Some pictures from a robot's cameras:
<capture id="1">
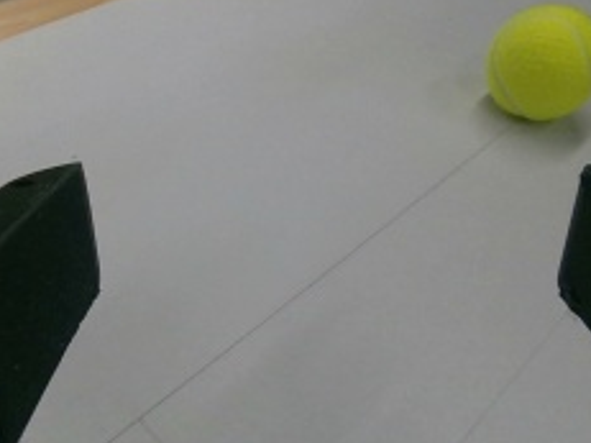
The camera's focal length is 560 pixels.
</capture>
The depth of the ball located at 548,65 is 31.3 cm.
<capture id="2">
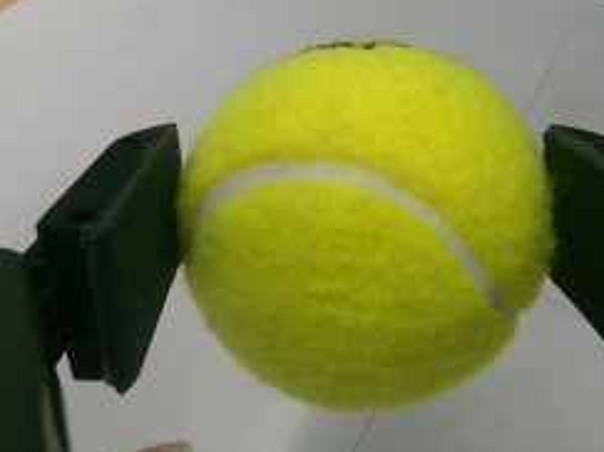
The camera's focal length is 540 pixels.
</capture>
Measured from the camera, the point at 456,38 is 33.0 cm away.
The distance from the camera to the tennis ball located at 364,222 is 6.5 cm.
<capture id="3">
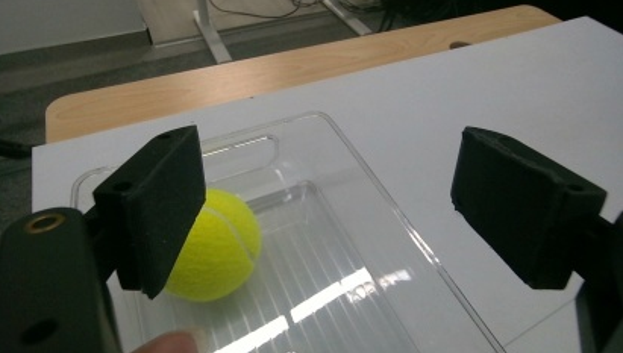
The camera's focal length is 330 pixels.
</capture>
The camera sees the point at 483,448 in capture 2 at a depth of 19.9 cm.
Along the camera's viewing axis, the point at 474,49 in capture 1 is 41.6 cm out.
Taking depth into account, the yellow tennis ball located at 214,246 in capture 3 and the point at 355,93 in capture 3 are 25.6 cm apart.
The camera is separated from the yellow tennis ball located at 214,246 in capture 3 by 17.4 cm.
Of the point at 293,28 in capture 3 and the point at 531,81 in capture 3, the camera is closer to the point at 531,81 in capture 3.
